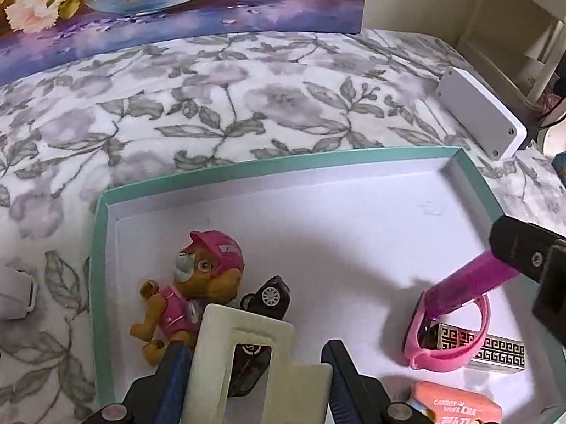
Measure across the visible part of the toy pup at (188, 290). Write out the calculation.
True size ~ 7.7 cm
Endpoints: (142, 349), (231, 238)
Size in the image = sqrt((231 - 142)**2 + (349 - 238)**2) = 142 px
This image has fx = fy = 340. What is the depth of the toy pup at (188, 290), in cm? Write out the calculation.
Distance from the camera = focal length * true size / size in the image = 340 * 7.7 / 142 = 18.4 cm
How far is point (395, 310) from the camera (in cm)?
20.2
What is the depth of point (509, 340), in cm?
17.6
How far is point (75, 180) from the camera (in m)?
0.248
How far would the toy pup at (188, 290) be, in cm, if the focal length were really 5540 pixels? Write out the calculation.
Distance from the camera = focal length * true size / size in the image = 5540 * 7.7 / 142 = 300.4 cm
